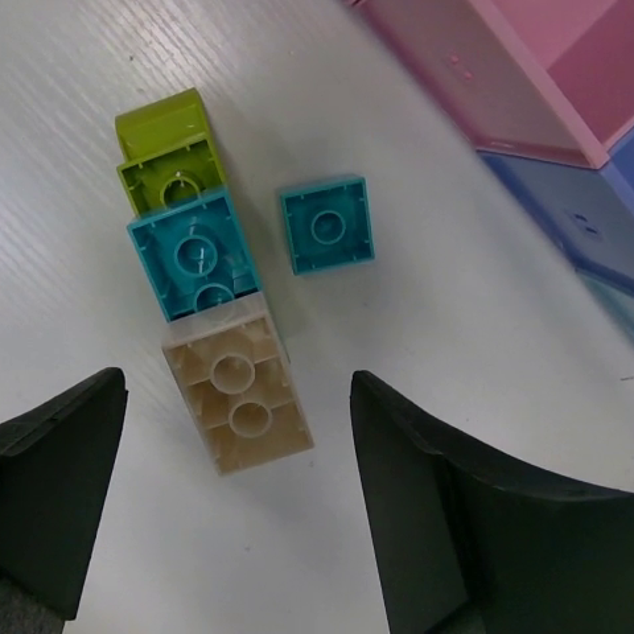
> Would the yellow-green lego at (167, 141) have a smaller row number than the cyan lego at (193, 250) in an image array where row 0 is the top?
yes
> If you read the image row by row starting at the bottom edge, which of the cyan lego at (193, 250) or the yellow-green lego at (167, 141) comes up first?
the cyan lego
